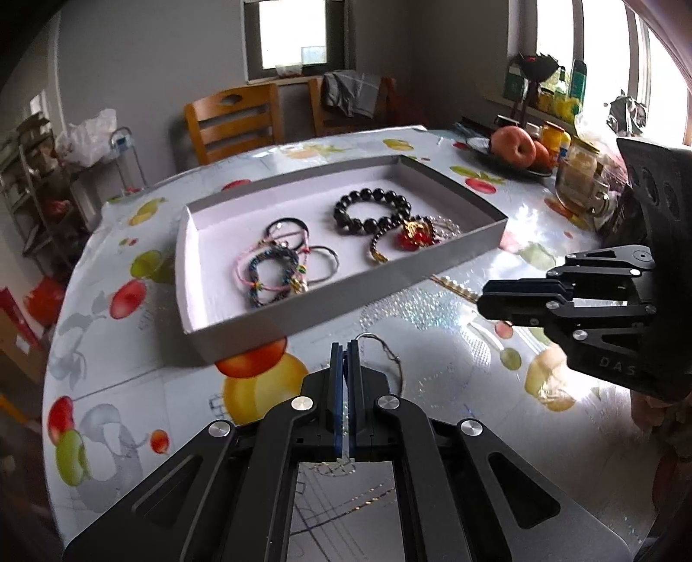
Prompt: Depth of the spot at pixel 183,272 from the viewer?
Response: 0.179 m

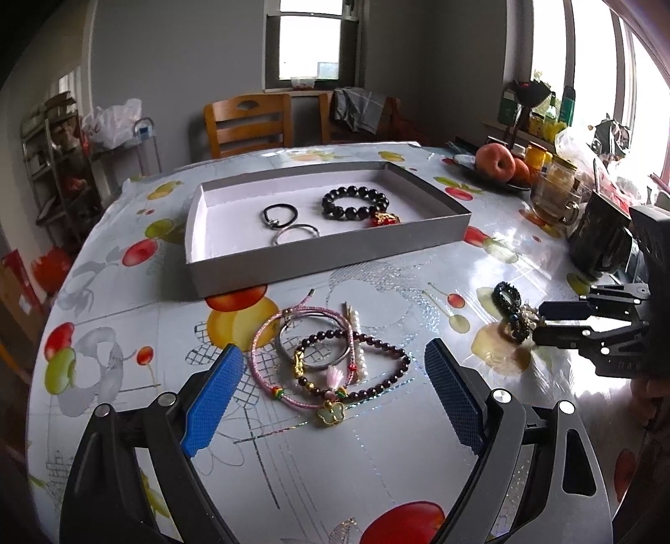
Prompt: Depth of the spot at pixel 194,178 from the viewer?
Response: 0.416 m

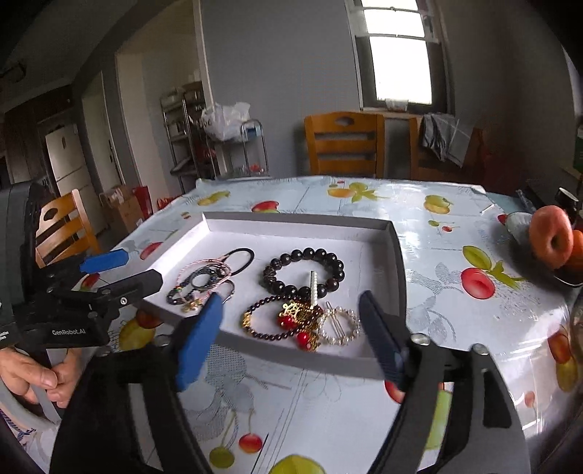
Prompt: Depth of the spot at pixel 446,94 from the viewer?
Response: 0.809 m

